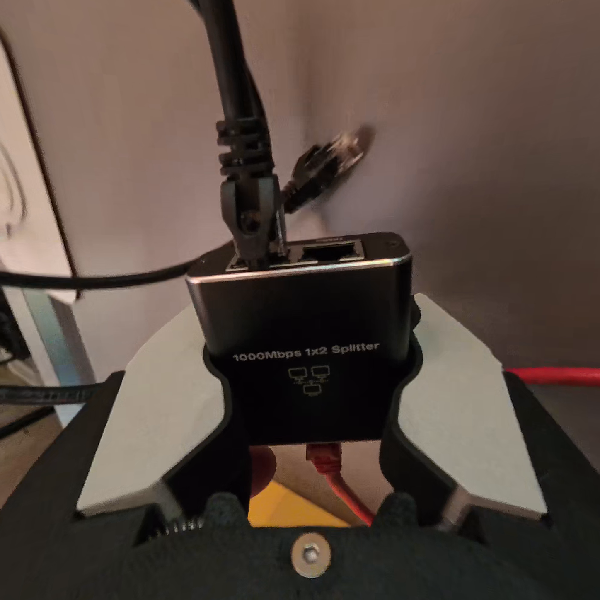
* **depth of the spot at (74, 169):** 0.266 m.
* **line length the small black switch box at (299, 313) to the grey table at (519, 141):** 0.096 m.
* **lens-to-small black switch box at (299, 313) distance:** 0.083 m.
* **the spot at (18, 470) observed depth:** 2.566 m.
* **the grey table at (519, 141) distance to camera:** 0.111 m.
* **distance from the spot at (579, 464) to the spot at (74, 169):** 0.328 m.
